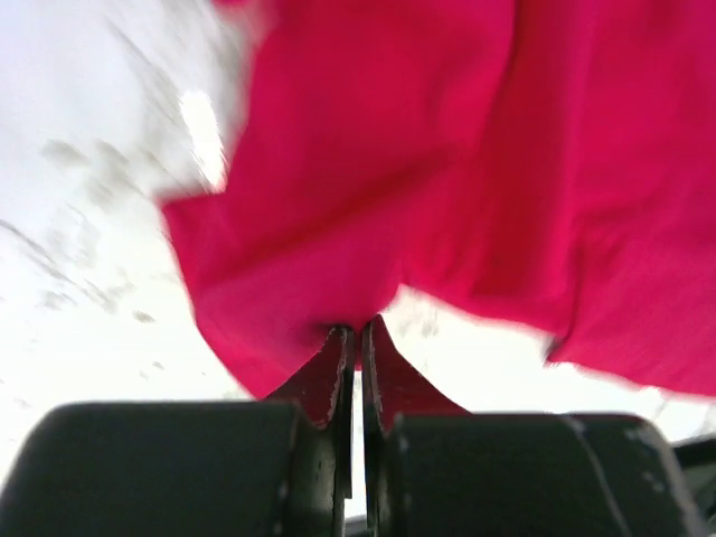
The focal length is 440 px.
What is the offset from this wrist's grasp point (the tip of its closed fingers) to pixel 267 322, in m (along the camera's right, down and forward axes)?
(-0.039, 0.003, 0.034)

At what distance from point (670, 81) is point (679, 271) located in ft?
0.370

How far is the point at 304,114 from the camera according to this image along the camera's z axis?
190mm

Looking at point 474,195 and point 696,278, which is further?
point 696,278

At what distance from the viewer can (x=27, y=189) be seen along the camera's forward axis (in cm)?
20.0

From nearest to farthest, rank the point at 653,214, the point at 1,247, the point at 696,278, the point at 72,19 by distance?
the point at 72,19
the point at 1,247
the point at 653,214
the point at 696,278

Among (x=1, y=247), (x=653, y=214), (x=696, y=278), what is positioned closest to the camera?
(x=1, y=247)

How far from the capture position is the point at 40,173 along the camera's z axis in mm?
198

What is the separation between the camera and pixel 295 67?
18.3cm

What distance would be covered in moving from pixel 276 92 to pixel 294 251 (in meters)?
0.069

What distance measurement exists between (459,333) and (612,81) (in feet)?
0.518

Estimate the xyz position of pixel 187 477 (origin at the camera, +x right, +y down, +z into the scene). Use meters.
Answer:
(-0.012, 0.015, 0.030)

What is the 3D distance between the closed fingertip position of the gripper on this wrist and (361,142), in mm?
88

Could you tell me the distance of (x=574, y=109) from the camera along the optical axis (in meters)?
0.185

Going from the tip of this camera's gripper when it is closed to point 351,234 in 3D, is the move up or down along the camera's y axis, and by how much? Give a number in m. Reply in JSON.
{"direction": "up", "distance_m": 0.034}

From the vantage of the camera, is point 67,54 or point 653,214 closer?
point 67,54

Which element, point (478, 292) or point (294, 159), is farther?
point (478, 292)

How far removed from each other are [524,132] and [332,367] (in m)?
0.148

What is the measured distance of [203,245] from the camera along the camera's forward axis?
0.697ft

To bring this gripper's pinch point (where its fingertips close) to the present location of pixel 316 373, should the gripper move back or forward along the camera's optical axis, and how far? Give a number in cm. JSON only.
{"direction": "back", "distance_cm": 5.6}

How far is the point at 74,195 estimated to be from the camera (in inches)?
8.06

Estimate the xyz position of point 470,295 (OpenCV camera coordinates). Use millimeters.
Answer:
(56, 14, 234)

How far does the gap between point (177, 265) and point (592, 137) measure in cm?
22.2

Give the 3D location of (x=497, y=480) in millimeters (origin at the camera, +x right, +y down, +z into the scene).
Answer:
(9, 15, 30)

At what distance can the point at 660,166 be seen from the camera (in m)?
0.230

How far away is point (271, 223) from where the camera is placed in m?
0.201

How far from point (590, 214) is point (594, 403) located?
16.1 centimetres
